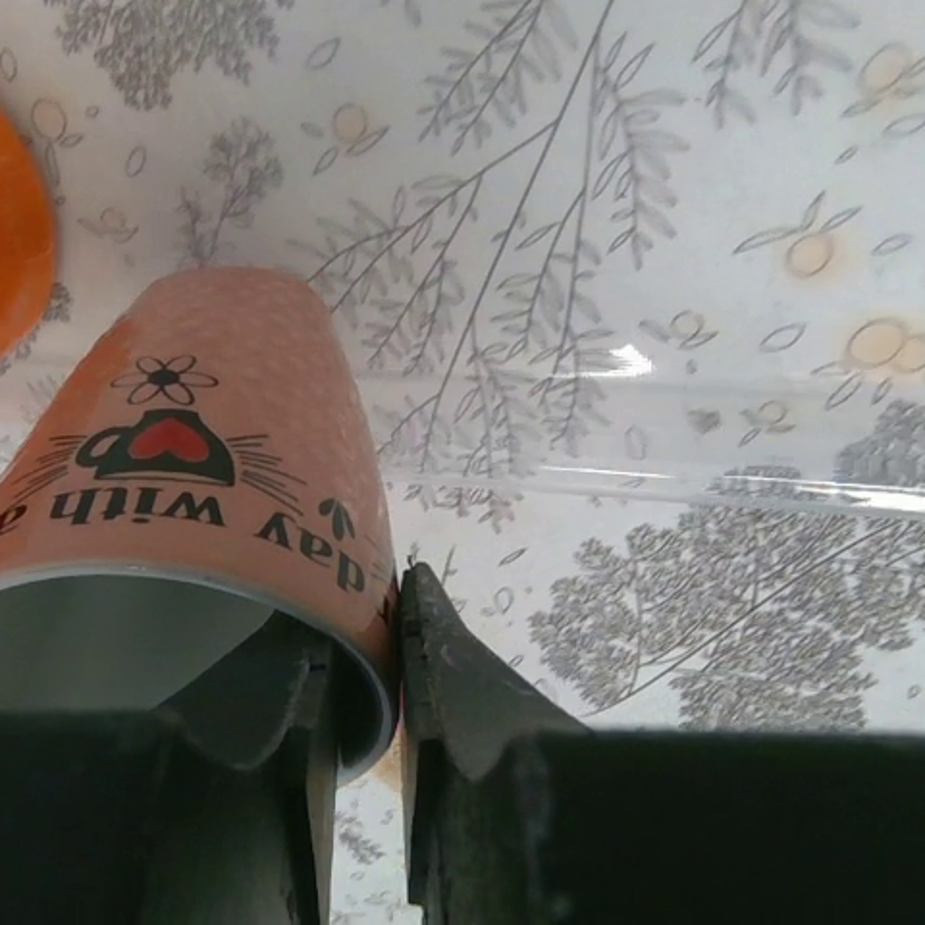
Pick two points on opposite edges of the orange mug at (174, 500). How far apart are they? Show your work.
True size ≈ 5.8 cm
Opposite edges: (7, 472), (391, 538)
Size in pixels = √((391 − 7)² + (538 − 472)²) = 390 px
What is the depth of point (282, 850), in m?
0.067
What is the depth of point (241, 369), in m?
0.137
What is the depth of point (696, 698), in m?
0.230
